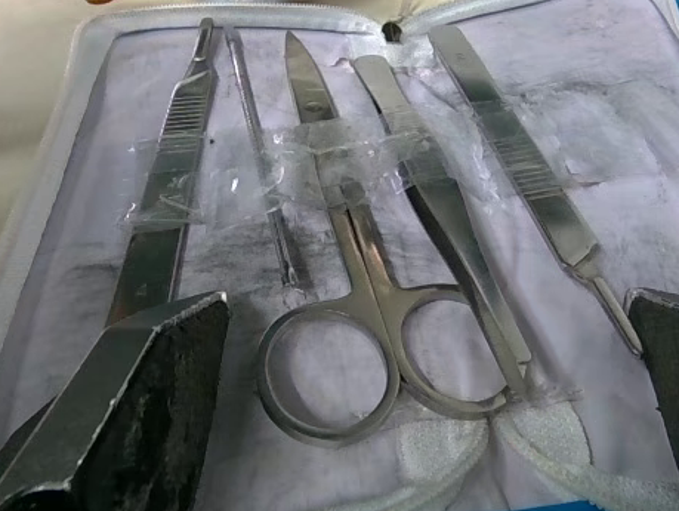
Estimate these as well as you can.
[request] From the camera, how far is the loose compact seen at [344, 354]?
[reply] I don't see any loose compact in this image.
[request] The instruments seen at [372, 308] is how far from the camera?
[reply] approximately 10.1 centimeters
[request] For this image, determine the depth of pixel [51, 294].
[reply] approximately 10.5 centimeters
